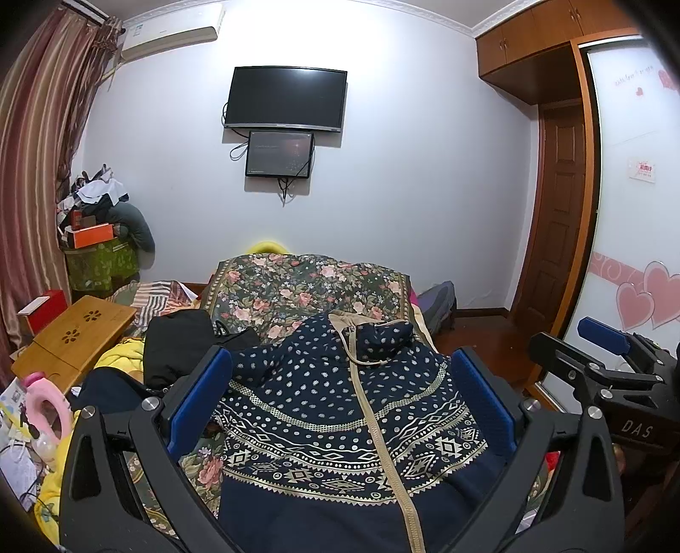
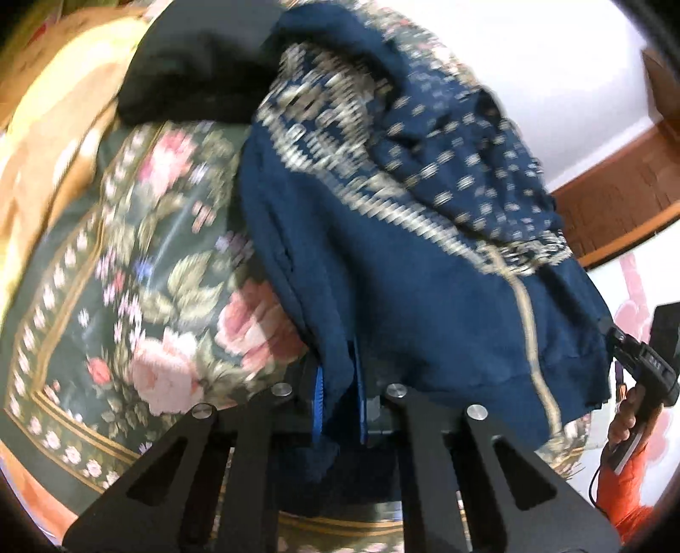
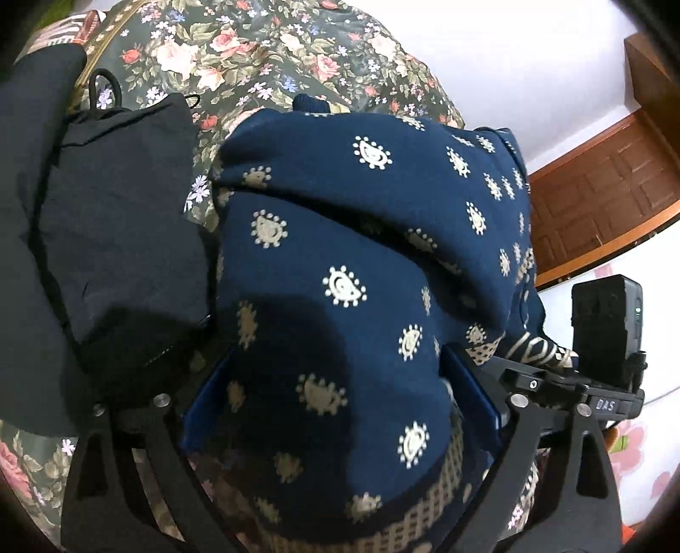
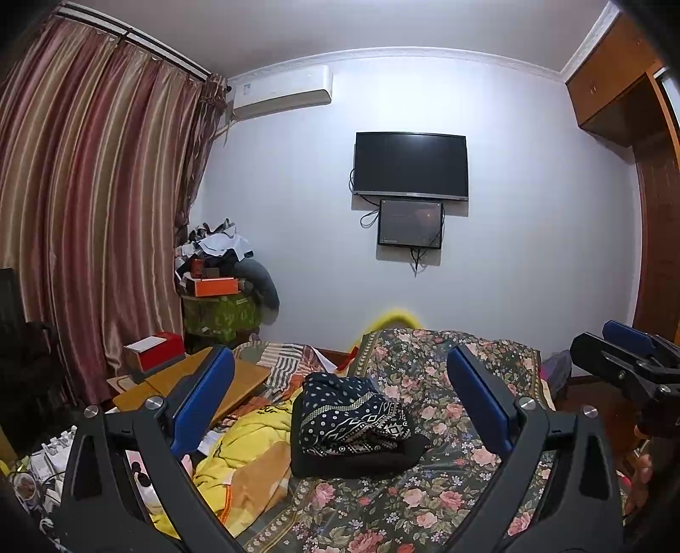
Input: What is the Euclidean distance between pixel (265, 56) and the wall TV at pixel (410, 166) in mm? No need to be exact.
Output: 1554
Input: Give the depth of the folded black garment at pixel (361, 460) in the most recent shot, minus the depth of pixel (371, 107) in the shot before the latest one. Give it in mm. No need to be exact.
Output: 56
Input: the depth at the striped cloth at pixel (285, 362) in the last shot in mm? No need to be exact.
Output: 1133
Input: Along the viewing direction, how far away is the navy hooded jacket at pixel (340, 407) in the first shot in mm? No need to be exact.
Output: 391
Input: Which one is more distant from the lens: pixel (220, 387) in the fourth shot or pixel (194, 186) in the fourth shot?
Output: pixel (194, 186) in the fourth shot
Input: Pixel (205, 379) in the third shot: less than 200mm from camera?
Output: Yes.
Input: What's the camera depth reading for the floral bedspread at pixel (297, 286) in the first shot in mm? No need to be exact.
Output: 909
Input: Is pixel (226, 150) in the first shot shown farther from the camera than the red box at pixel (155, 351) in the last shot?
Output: Yes.
